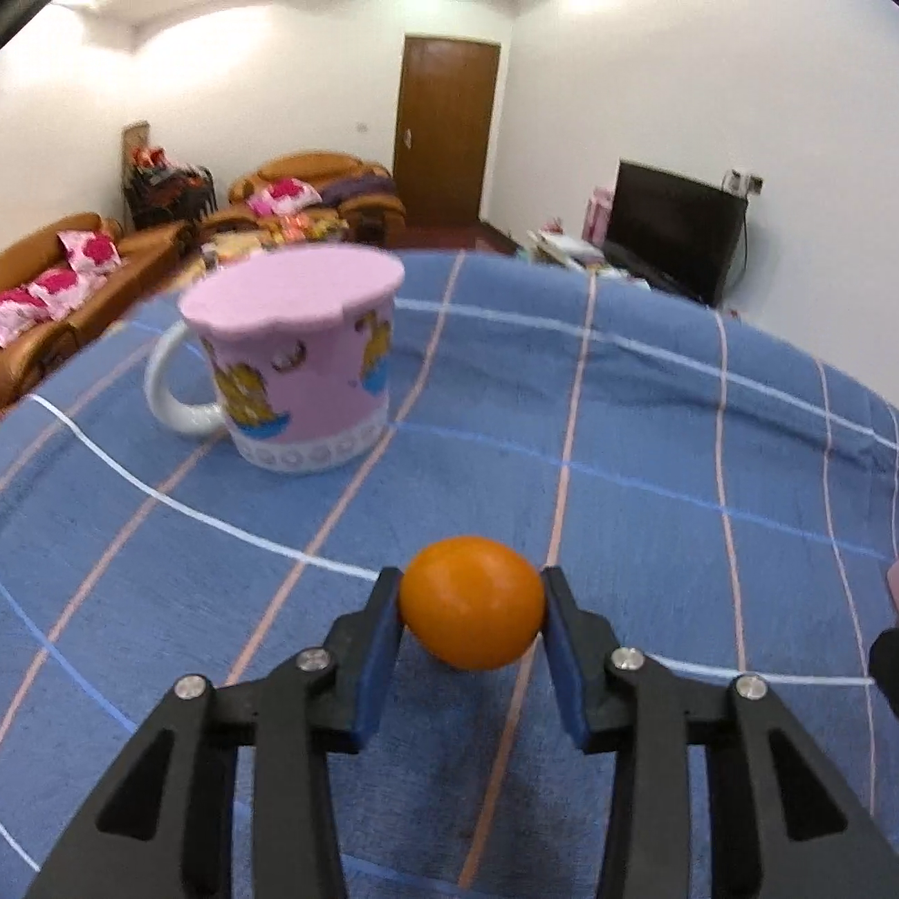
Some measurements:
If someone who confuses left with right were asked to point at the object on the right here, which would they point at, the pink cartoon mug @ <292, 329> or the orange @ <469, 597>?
the pink cartoon mug

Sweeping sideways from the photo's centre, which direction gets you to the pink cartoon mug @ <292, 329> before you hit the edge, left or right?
left

